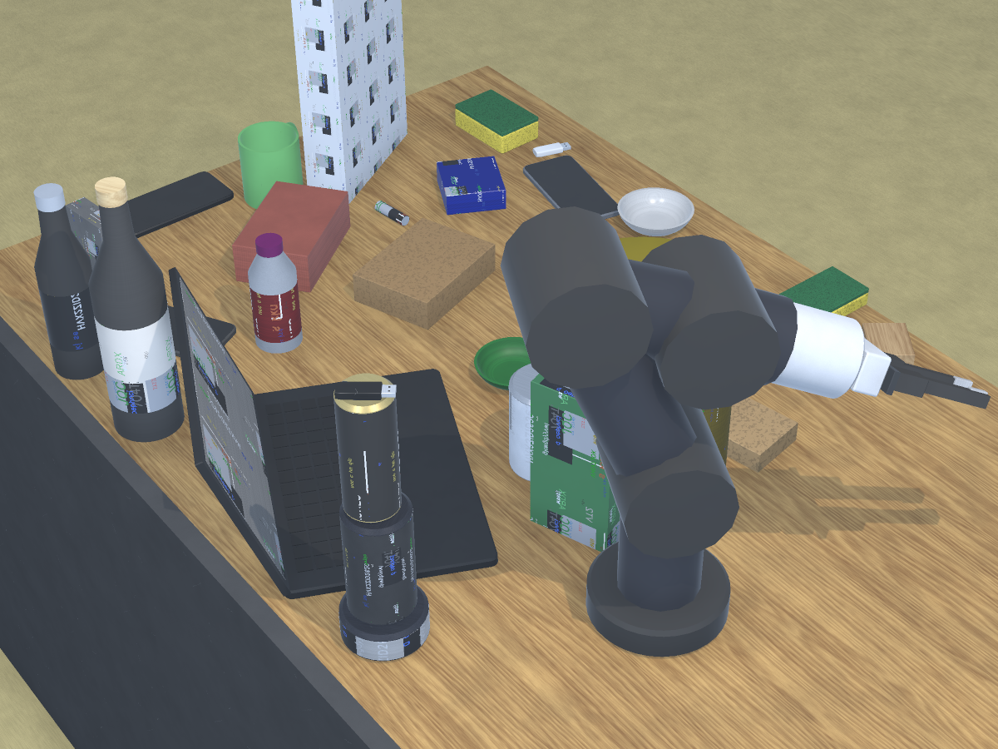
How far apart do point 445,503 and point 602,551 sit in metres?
0.18

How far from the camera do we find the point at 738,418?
6.243ft

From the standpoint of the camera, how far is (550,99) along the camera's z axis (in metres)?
3.70

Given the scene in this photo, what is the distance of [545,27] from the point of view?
12.962 ft

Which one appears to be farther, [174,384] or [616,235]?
[174,384]

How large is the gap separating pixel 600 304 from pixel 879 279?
188.2 centimetres

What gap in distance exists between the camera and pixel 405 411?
1.94 m

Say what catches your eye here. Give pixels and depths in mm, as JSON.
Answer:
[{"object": "plug", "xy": [363, 390], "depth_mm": 1508}, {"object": "bottle", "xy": [133, 325], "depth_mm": 1823}]

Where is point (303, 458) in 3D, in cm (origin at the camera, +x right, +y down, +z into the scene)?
(-20.6, 8.9, 187.5)

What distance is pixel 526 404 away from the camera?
179.7cm

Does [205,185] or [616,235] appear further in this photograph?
[205,185]

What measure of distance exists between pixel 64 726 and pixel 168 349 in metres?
0.74

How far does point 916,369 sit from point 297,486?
0.64 meters

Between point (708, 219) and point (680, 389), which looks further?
point (708, 219)

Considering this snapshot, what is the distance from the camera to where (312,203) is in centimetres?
218.6

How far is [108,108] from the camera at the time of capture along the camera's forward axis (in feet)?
12.09

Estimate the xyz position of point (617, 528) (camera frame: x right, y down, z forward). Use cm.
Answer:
(11.8, 15.3, 177.8)

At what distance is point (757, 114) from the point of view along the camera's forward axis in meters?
3.65
